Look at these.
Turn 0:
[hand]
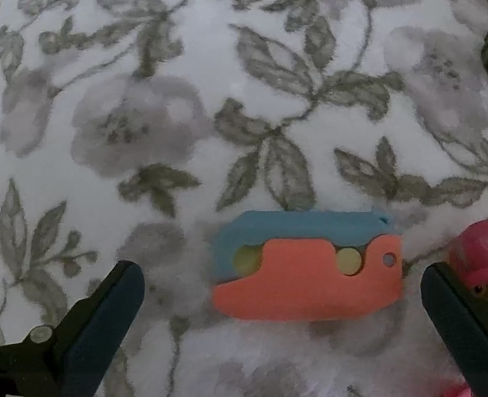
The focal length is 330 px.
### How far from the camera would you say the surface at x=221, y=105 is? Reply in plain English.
From the lens, the surface at x=221, y=105 is about 153 mm away.

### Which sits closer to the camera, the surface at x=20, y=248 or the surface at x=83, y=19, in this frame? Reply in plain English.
Comparing the surface at x=20, y=248 and the surface at x=83, y=19, the smaller distance from the camera belongs to the surface at x=20, y=248.

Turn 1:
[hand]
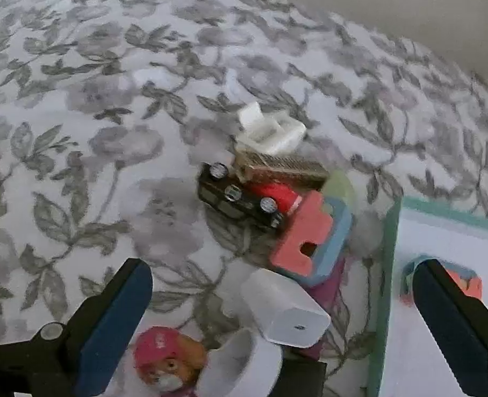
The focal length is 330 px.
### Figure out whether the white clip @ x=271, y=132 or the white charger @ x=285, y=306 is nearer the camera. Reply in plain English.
For the white charger @ x=285, y=306 versus the white clip @ x=271, y=132, closer to the camera is the white charger.

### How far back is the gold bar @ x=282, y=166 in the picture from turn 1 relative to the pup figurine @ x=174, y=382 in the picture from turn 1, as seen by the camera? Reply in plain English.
The depth of the gold bar @ x=282, y=166 in the picture from turn 1 exceeds that of the pup figurine @ x=174, y=382 in the picture from turn 1 by 76 mm.

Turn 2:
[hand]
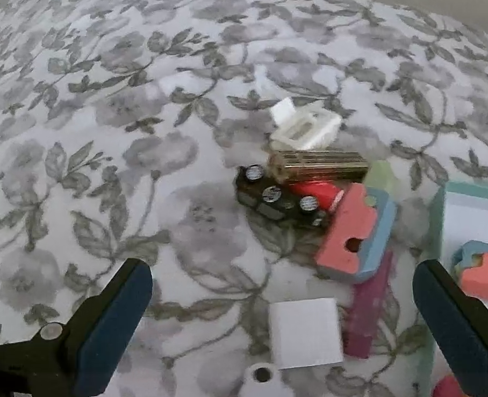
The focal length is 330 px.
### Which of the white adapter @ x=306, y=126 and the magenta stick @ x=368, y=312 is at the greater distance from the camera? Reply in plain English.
In this photo, of the white adapter @ x=306, y=126 and the magenta stick @ x=368, y=312, the more distant one is the white adapter.

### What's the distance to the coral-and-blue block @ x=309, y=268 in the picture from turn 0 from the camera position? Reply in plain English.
Looking through the camera, the coral-and-blue block @ x=309, y=268 in the picture from turn 0 is about 115 mm away.

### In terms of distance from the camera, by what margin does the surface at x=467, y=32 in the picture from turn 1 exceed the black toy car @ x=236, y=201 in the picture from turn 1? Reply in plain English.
Compared with the black toy car @ x=236, y=201 in the picture from turn 1, the surface at x=467, y=32 in the picture from turn 1 is farther from the lens by 173 mm.

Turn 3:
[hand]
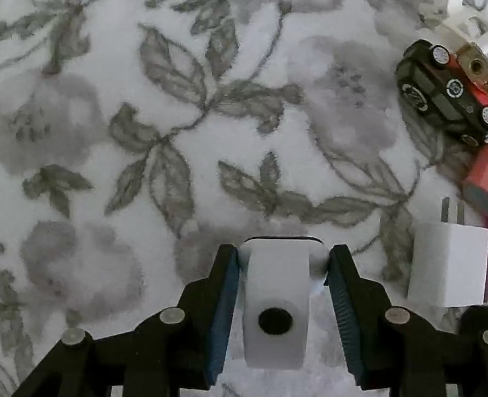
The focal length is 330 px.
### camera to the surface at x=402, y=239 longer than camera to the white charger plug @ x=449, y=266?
Yes.

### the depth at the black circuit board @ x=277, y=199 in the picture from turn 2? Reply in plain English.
The black circuit board @ x=277, y=199 in the picture from turn 2 has a depth from the camera of 223 mm.

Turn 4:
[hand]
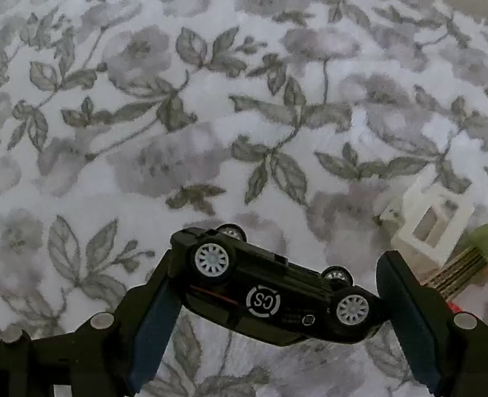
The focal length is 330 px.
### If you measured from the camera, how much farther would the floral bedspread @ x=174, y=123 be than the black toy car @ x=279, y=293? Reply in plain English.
Seen from the camera, the floral bedspread @ x=174, y=123 lies further off than the black toy car @ x=279, y=293 by about 134 mm.

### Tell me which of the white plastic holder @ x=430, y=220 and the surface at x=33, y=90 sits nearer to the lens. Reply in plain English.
Looking at the white plastic holder @ x=430, y=220 and the surface at x=33, y=90, what sits nearer the lens is the white plastic holder @ x=430, y=220.

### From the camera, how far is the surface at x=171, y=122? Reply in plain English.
From the viewpoint of this photo, the surface at x=171, y=122 is 231 mm away.

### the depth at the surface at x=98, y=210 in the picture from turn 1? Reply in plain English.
The distance from the camera to the surface at x=98, y=210 in the picture from turn 1 comes out to 244 mm.

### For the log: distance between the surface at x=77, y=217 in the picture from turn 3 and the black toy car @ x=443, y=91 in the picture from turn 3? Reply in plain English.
Straight-line distance, the surface at x=77, y=217 in the picture from turn 3 to the black toy car @ x=443, y=91 in the picture from turn 3: 195 mm.

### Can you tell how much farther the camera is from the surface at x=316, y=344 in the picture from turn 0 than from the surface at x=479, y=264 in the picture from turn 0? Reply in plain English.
The range offset of the surface at x=316, y=344 in the picture from turn 0 beyond the surface at x=479, y=264 in the picture from turn 0 is 29 mm.

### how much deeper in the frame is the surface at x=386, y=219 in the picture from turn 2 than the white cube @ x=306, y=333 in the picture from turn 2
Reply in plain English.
The distance from the camera to the surface at x=386, y=219 in the picture from turn 2 exceeds that to the white cube @ x=306, y=333 in the picture from turn 2 by 31 mm.

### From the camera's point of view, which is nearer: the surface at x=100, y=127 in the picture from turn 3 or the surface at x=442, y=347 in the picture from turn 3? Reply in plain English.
The surface at x=100, y=127 in the picture from turn 3 and the surface at x=442, y=347 in the picture from turn 3 differ in depth, and the closer of them is the surface at x=442, y=347 in the picture from turn 3.

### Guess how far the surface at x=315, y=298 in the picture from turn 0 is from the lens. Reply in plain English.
The distance between the lens and the surface at x=315, y=298 in the picture from turn 0 is 113 mm.

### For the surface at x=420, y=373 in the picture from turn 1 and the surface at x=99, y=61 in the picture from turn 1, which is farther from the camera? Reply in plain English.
Of the surface at x=420, y=373 in the picture from turn 1 and the surface at x=99, y=61 in the picture from turn 1, the more distant from the viewpoint is the surface at x=99, y=61 in the picture from turn 1.

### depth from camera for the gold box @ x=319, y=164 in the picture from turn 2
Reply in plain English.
The scene depth at the gold box @ x=319, y=164 in the picture from turn 2 is 227 mm.

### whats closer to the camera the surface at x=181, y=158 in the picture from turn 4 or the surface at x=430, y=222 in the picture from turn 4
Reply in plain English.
Looking at the surface at x=181, y=158 in the picture from turn 4 and the surface at x=430, y=222 in the picture from turn 4, what sits nearer the lens is the surface at x=430, y=222 in the picture from turn 4.

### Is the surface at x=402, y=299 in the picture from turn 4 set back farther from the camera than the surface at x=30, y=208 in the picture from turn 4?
No.

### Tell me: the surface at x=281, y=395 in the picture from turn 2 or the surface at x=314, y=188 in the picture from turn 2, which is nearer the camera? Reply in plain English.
The nearer to the camera, of the surface at x=281, y=395 in the picture from turn 2 and the surface at x=314, y=188 in the picture from turn 2, is the surface at x=281, y=395 in the picture from turn 2.

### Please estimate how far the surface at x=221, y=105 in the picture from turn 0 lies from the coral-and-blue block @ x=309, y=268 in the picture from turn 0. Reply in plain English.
Measured point to point, the surface at x=221, y=105 in the picture from turn 0 and the coral-and-blue block @ x=309, y=268 in the picture from turn 0 are 86 mm apart.

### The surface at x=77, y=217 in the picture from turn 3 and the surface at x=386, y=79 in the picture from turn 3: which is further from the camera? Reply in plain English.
Comparing the surface at x=77, y=217 in the picture from turn 3 with the surface at x=386, y=79 in the picture from turn 3, the object at greater depth is the surface at x=386, y=79 in the picture from turn 3.

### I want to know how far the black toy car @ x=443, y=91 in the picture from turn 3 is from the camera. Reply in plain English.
The black toy car @ x=443, y=91 in the picture from turn 3 appears at a camera distance of 145 mm.

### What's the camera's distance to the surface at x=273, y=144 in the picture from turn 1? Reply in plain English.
The surface at x=273, y=144 in the picture from turn 1 appears at a camera distance of 253 mm.

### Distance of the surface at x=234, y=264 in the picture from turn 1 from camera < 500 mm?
Yes.

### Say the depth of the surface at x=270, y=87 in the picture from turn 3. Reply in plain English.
The distance from the camera to the surface at x=270, y=87 in the picture from turn 3 is 160 mm.

